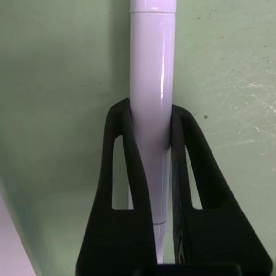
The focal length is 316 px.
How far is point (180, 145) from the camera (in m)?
0.123
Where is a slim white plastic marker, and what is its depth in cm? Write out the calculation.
Position in the image: (153, 64)
Edges: (130, 102), (172, 103)
Size in the image = sqrt((172 - 130)^2 + (103 - 102)^2) = 42 px
Real size: about 1.8 cm
Distance from the camera = focal length * real size / size in the image = 316 * 1.8 / 42 = 13.5 cm
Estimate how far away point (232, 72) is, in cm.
12.5
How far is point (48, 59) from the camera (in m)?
0.123
